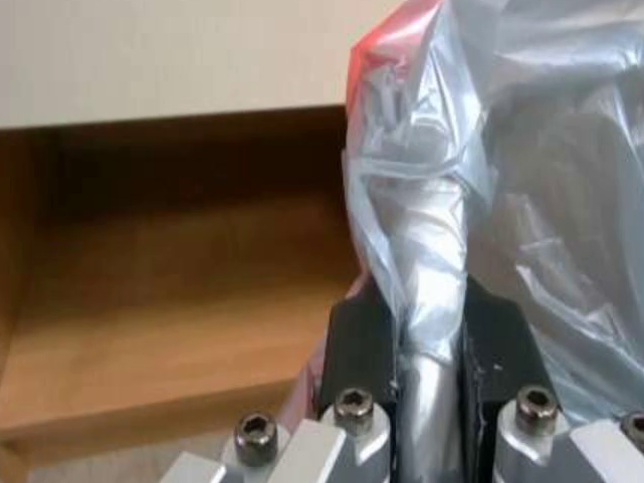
[request] Would point <15, 176> be more than 0.9m from the camera in this shot?
[reply] no
[request] how far apart point <279, 30> and point <106, 237>
Answer in metres.
[reply] 0.347m
[request] Is the distance from the camera to point <458, 207> smaller than the distance from the camera to point <106, 237>?
[reply] yes
[request] Give me the range from the camera to point <65, 96>. Answer in metres.
[reply] 0.279m
